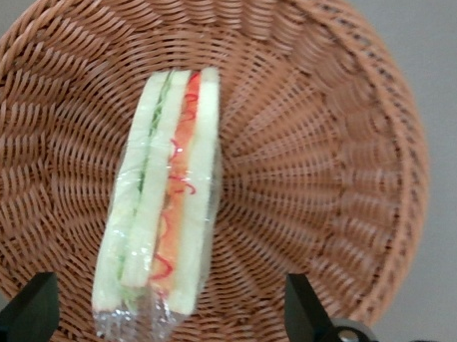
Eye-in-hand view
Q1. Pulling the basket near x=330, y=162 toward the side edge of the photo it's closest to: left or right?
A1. right

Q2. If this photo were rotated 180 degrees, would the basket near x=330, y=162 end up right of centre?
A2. no

